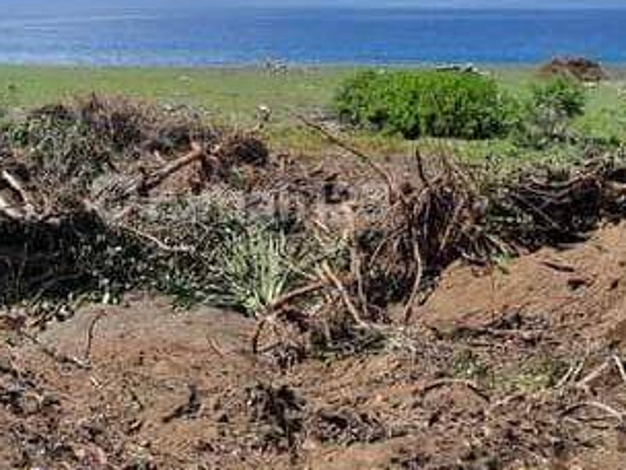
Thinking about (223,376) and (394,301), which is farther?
(394,301)

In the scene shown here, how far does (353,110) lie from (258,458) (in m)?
10.7

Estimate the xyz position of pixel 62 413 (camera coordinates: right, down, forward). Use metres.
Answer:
(-1.12, 0.80, 6.11)

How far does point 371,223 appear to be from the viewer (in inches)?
360

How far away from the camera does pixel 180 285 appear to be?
8.44 metres

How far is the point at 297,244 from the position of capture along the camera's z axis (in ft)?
29.8

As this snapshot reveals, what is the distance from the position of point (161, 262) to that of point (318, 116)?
27.9 ft

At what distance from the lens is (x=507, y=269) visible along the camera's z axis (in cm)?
839

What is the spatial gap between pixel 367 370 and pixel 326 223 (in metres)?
2.79

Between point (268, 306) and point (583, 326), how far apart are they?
172 cm

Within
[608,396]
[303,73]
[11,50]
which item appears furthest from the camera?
[11,50]

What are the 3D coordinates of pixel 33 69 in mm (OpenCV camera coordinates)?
(-5765, -3425, 28046)

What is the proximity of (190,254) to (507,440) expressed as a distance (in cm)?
383

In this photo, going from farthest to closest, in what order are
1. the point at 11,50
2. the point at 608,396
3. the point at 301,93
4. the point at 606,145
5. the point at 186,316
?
1. the point at 11,50
2. the point at 301,93
3. the point at 606,145
4. the point at 186,316
5. the point at 608,396

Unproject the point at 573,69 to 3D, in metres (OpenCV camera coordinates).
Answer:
(4.98, -3.18, 26.54)

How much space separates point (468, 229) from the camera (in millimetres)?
8653

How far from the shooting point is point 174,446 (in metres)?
5.78

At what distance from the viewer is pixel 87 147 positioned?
37.6ft

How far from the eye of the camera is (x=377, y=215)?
945cm

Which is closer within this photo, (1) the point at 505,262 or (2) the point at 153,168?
(1) the point at 505,262

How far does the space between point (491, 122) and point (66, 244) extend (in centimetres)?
654

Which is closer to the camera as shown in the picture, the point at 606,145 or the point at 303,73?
the point at 606,145

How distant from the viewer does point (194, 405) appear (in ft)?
20.3
